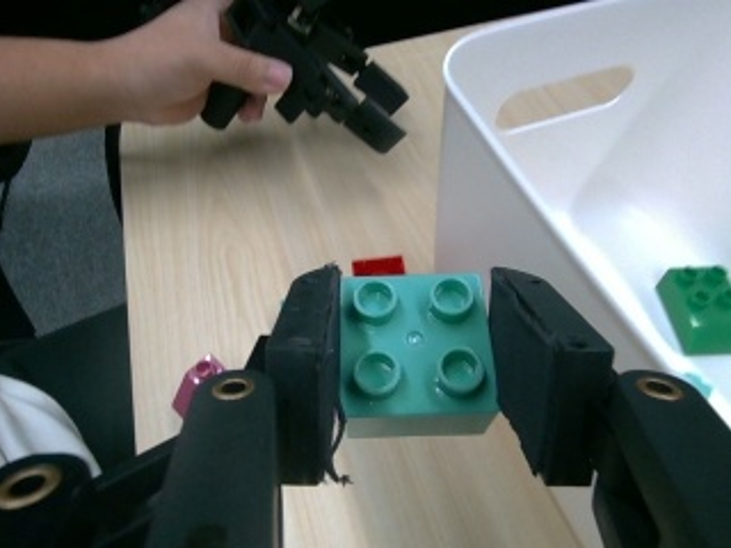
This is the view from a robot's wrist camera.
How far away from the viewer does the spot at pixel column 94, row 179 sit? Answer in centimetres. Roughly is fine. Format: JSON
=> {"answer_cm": 129}
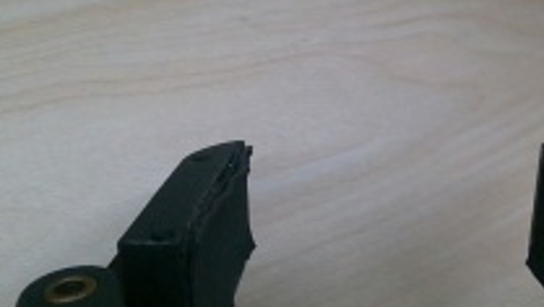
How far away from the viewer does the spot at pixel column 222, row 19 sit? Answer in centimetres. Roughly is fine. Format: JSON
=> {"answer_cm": 15}
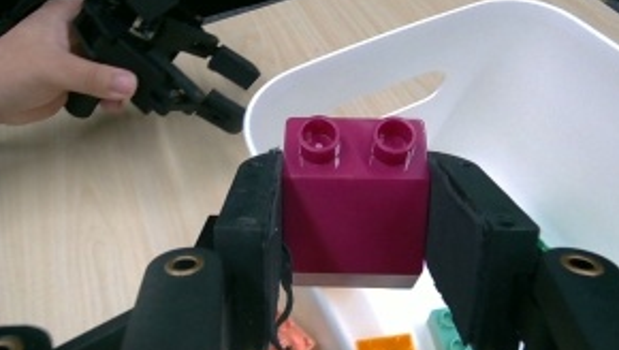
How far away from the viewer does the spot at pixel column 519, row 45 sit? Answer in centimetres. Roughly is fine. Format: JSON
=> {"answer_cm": 26}
